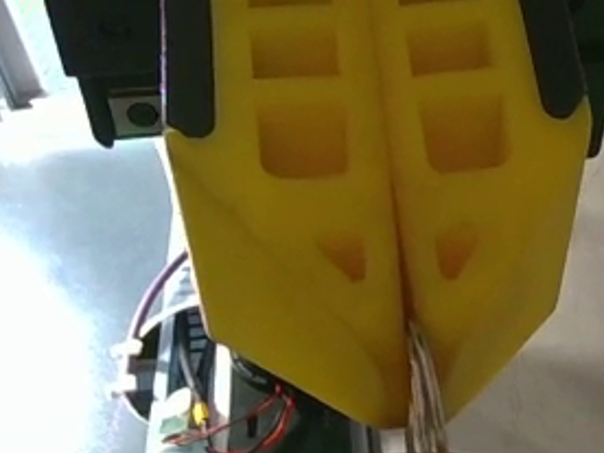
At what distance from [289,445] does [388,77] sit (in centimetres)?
42.1

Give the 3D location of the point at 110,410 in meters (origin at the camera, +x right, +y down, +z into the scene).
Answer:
(-0.115, 0.111, 0.541)

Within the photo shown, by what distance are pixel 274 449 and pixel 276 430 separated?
0.011 m

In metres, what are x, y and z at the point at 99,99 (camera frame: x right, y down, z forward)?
(-0.037, -0.024, 0.162)

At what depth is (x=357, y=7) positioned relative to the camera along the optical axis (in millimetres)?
108

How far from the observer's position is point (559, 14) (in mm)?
106

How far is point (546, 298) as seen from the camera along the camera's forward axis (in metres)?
0.104

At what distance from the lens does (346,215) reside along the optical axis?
0.095 meters

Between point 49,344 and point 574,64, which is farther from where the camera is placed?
point 49,344

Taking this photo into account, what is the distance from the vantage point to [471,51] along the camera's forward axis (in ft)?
0.349

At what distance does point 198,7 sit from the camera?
0.355 feet

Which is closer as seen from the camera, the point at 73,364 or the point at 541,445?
the point at 541,445

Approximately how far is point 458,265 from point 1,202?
647mm

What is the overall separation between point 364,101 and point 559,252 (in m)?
0.030

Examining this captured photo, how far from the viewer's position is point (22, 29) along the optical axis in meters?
0.739

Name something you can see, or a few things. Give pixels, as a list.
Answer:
- keyring (421, 388)

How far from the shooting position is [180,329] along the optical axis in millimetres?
577

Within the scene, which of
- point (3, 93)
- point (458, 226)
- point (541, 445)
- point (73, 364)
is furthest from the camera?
point (3, 93)
